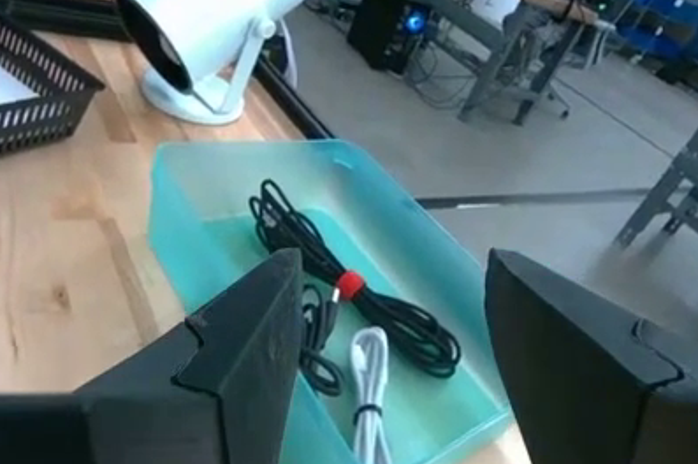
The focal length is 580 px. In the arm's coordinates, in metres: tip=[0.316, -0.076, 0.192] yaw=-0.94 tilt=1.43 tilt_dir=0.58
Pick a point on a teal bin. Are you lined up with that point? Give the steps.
Teal bin: at (445, 413)
Spot straight below the gripper: below the picture
Error right in the picture: about 0.128 m
Error up in the picture: about 0.162 m
Picture right, in the arm's axes = (cos(yaw), sin(yaw)) = (cos(-0.94), sin(-0.94)) = (0.590, -0.808)
Picture up, in the arm's axes = (-sin(yaw), cos(yaw)) = (0.808, 0.590)
Move = error right * picture right + error up * picture up = 0.128 * (0.590, -0.808) + 0.162 * (0.808, 0.590) = (0.206, -0.008) m
Goal = tip + move = (0.316, -0.076) + (0.206, -0.008) = (0.522, -0.084) m
Length of the move = sqrt(0.206^2 + (-0.008)^2) = 0.206 m
Lined up (within 0.02 m)? 0.206 >= 0.02, so no
